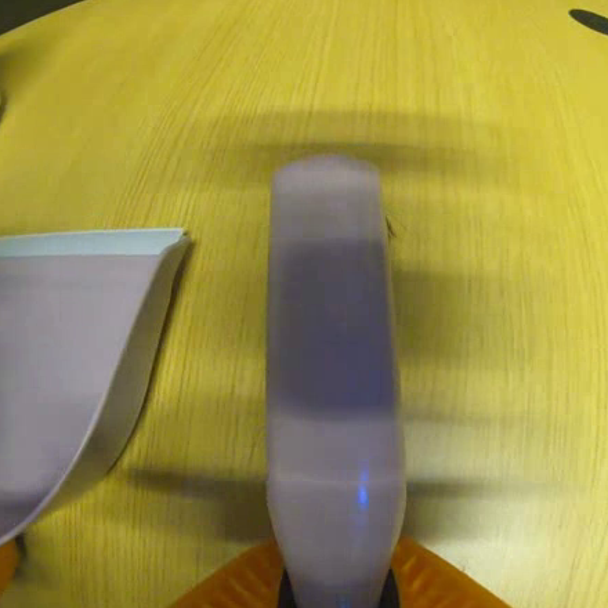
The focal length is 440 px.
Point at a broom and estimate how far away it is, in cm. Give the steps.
Location: (332, 373)
Opposite edges: (268, 508), (404, 504)
Size in the image = √((404 - 268)² + (508 - 504)²) = 136 px
Real size ≈ 3.3 cm
Depth = focal length · real size / size in the image = 440 · 3.3 / 136 = 10.7 cm
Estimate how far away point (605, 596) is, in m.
0.146
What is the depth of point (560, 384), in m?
0.157
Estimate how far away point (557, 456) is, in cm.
15.4
